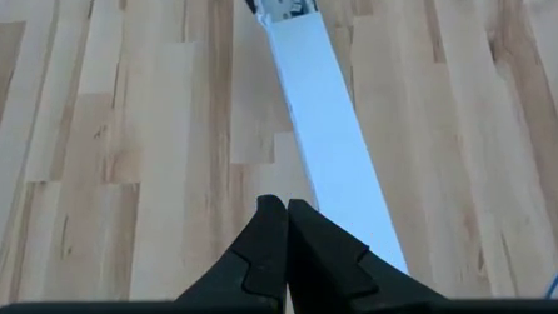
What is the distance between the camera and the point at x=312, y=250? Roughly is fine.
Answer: 8 cm
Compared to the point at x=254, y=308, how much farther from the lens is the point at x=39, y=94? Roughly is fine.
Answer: 41 cm
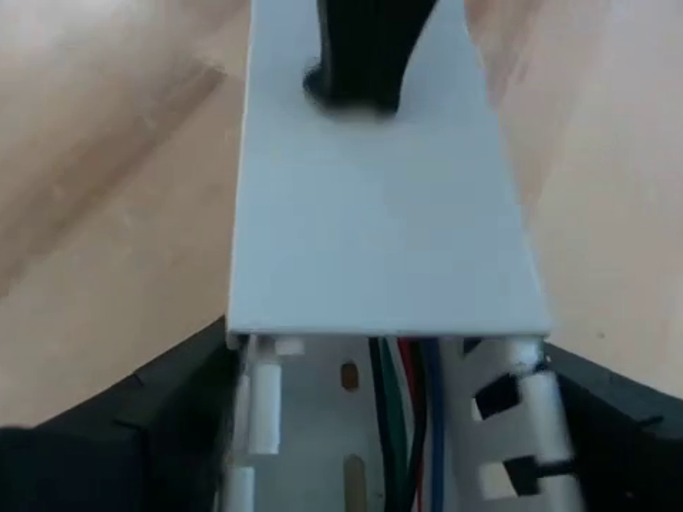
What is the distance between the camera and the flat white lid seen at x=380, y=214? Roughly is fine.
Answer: 8 cm
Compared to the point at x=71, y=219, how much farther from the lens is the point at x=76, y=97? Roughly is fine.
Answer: 2 cm
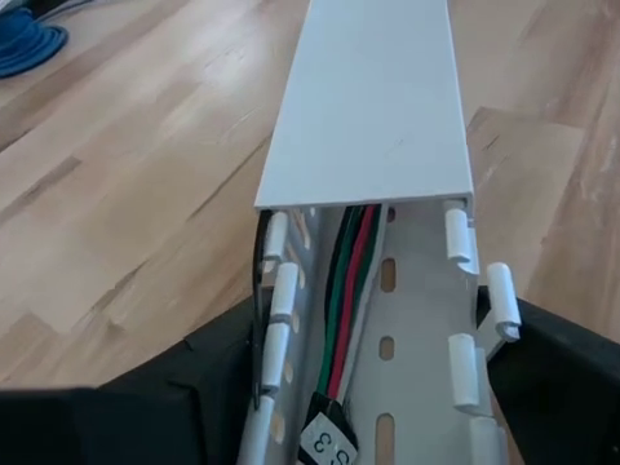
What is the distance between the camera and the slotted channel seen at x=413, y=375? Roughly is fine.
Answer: 11 cm
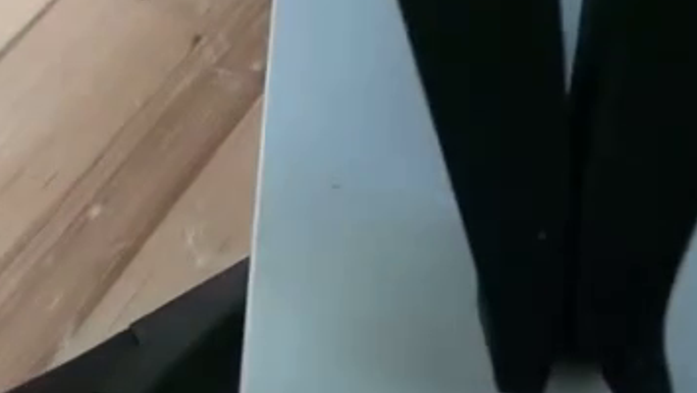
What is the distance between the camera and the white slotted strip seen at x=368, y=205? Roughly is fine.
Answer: 8 cm
